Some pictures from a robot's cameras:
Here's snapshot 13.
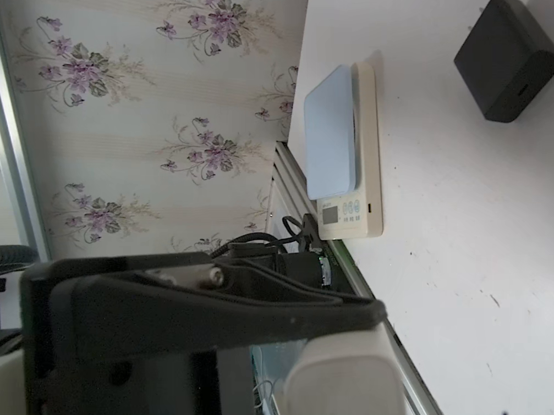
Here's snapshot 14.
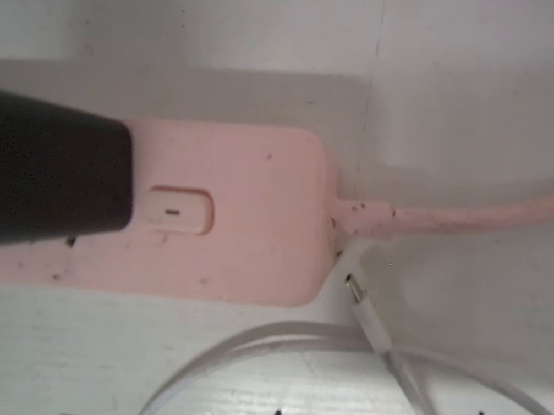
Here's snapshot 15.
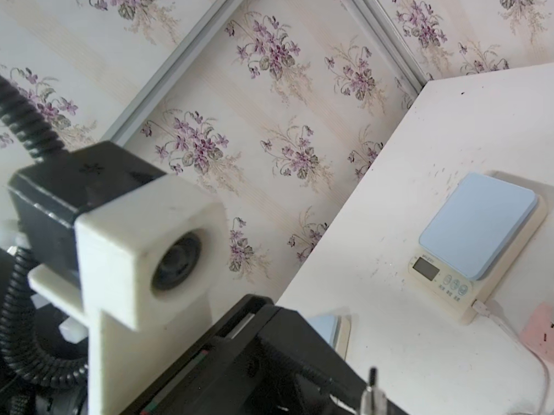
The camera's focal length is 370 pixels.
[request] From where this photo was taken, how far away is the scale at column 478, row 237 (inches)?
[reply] 15.9 inches.
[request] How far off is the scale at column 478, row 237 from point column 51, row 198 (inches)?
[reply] 16.5 inches.
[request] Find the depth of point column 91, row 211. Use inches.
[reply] 4.2 inches.
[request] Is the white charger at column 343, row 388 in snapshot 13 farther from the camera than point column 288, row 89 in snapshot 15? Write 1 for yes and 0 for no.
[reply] 0
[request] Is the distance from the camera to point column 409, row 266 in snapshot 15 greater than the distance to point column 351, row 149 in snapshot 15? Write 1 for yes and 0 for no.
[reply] 0
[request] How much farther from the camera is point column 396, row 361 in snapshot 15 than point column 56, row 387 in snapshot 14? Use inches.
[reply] 11.2 inches.
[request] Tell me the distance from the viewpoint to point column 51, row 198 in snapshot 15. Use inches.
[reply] 4.2 inches.
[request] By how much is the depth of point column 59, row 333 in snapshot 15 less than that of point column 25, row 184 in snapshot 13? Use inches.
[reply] 18.7 inches.
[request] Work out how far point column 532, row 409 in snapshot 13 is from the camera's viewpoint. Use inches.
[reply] 7.7 inches.
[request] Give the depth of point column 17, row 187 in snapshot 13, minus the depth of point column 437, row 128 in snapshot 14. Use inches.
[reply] 21.6 inches.
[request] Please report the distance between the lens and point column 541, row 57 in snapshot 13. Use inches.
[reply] 7.0 inches.
